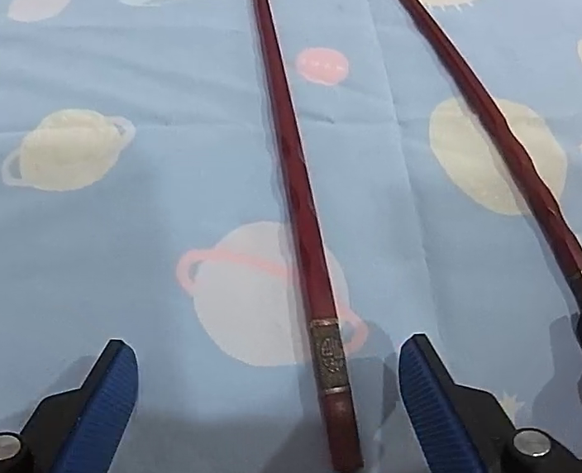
Which has the lower depth value, point 174,133 or point 377,358? Reply in plain English.
Should be point 377,358.
From the camera, how far is point 38,338, in m? Round it. Reply in plain English.
About 0.13 meters.
Estimate the distance from the camera to point 544,39. (Unit: m) Round it. Reply in plain English.
It's about 0.20 meters away.
Distance from camera: which is greater, point 300,24 or point 152,238? Reply in plain English.
Point 300,24 is deeper.
What distance separates point 102,22 from the camera, in m? Round it. Reply in plain English.
Estimated at 0.18 meters.
